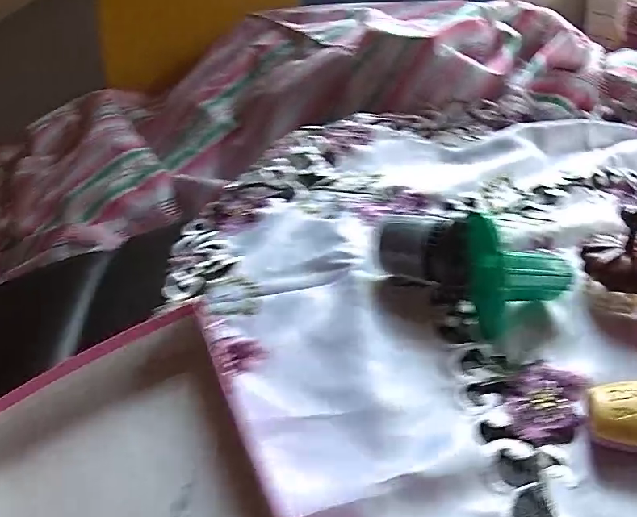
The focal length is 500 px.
Prompt: What is the distance between the camera and the shallow white cardboard box at (119, 485)?
Response: That's 8.8 inches.

Prompt: At what distance from the camera does point (174, 264) appear?
Response: 15.5 inches or so.

Prompt: Could you tell me how far apart point (617, 88) and point (259, 247) really are?
Response: Approximately 18.3 inches.

Prompt: Determine whether point (339, 14) is located at a distance greater than 60 inches from the camera. True or false?
Response: false

Prompt: If you stretched a string from the shallow white cardboard box at (119, 485) straight to point (339, 14), how long would it be?
Response: roughly 28.7 inches

Prompt: Does point (376, 270) or point (617, 88) sit farther from the camera?
Response: Point (617, 88), by depth.

